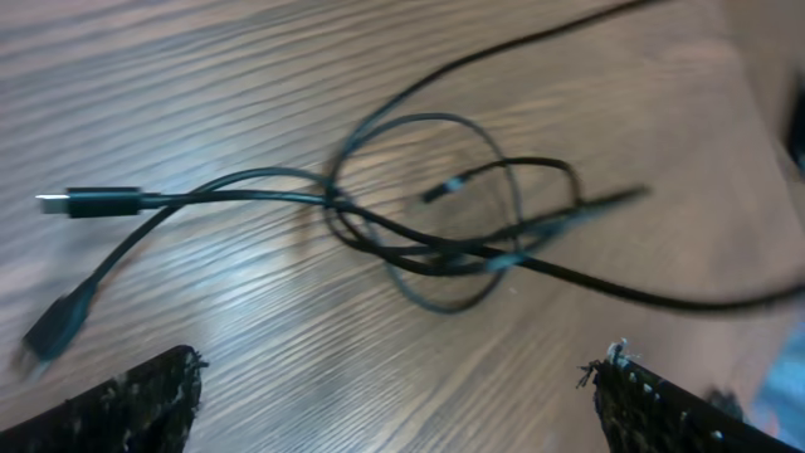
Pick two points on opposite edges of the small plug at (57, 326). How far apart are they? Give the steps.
Real size ~ 1.6 cm
Opposite edges: (42, 314), (71, 338)
Size in the image = sqrt((71 - 42)**2 + (338 - 314)**2) = 38 px
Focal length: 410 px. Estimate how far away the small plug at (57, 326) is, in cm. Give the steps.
Distance = focal length * real size / size in the image = 410 * 1.6 / 38 = 17.3 cm
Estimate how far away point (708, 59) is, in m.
0.575
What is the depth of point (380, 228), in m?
0.273
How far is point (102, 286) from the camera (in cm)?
19.4
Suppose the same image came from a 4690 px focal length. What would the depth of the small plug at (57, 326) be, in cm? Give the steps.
Distance = focal length * real size / size in the image = 4690 * 1.6 / 38 = 197.5 cm
